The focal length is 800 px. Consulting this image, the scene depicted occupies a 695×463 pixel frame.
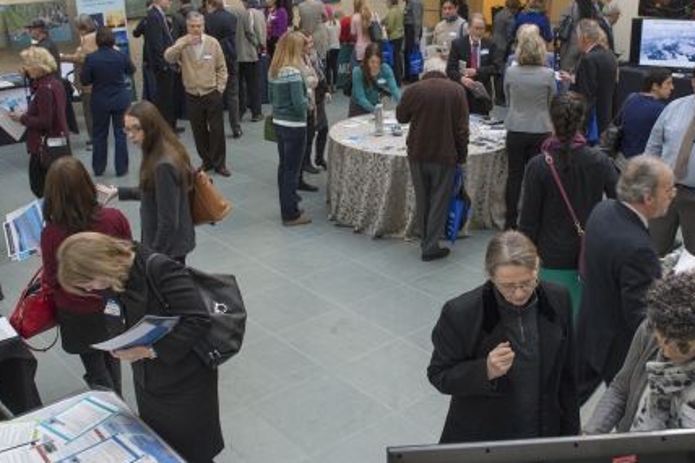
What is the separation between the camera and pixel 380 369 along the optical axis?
4.57 meters

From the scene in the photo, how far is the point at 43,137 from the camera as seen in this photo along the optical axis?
6325 millimetres

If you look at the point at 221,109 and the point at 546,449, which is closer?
the point at 546,449

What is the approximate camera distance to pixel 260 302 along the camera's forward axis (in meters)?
5.44

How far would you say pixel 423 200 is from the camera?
606 cm

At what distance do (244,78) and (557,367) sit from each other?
8.51 metres

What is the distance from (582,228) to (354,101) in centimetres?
385

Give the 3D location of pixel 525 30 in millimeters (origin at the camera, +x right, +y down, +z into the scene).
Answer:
(1339, -1513, 5990)

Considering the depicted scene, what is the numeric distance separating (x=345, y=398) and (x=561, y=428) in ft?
5.98

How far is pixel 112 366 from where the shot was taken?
4.12 metres

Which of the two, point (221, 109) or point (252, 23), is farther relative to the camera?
point (252, 23)

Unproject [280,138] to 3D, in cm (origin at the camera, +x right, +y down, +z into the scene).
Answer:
(-55, -76, 660)

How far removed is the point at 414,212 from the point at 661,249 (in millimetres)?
1985

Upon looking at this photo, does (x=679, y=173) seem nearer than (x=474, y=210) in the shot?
Yes

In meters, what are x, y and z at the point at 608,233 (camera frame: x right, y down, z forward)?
(1.03, 0.01, 3.11)

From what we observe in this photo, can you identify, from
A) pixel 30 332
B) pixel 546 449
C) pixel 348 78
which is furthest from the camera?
pixel 348 78

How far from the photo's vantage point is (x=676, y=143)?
4709mm

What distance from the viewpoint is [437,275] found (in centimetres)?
585

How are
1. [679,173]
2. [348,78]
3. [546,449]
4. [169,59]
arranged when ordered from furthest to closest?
1. [348,78]
2. [169,59]
3. [679,173]
4. [546,449]

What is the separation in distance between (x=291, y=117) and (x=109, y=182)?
2577 millimetres

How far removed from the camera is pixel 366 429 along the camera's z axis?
13.1 ft

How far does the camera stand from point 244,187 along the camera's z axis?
7.86 m

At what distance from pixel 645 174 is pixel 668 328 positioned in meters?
1.07
